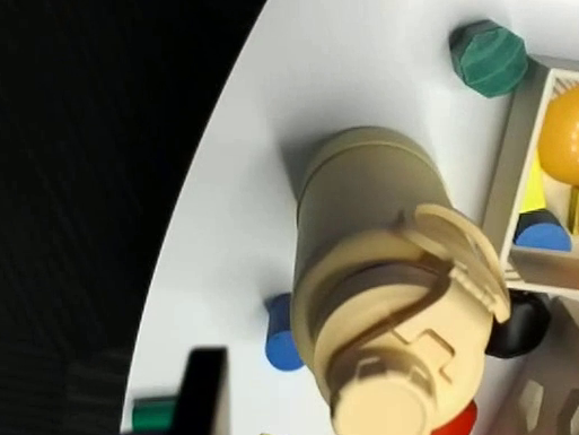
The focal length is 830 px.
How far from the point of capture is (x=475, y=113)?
53.9 cm

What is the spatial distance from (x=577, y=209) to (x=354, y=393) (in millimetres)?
296

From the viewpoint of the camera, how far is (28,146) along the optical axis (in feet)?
4.425

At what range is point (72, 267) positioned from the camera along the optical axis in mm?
1427

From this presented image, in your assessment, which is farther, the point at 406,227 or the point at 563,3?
the point at 563,3

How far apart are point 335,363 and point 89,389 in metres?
1.285

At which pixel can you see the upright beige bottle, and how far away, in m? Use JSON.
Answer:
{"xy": [361, 218], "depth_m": 0.379}

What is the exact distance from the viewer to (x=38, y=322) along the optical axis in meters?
1.464

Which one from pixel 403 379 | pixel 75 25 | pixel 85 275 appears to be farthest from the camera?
pixel 85 275

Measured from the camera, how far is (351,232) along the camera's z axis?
366 mm

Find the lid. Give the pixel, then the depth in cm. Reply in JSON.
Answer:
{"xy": [384, 419], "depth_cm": 30.7}

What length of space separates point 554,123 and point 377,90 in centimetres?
11.2

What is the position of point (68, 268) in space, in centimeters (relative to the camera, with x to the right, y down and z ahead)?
(-38.2, 8.9, 142.9)

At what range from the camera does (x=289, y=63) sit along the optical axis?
1.748 ft

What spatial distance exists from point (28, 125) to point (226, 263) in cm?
86.3

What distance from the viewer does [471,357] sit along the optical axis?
1.056 feet

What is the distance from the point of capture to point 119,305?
1460 mm

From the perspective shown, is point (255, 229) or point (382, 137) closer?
point (382, 137)

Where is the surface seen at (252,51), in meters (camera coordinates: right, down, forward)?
(-0.023, -0.104, 0.531)
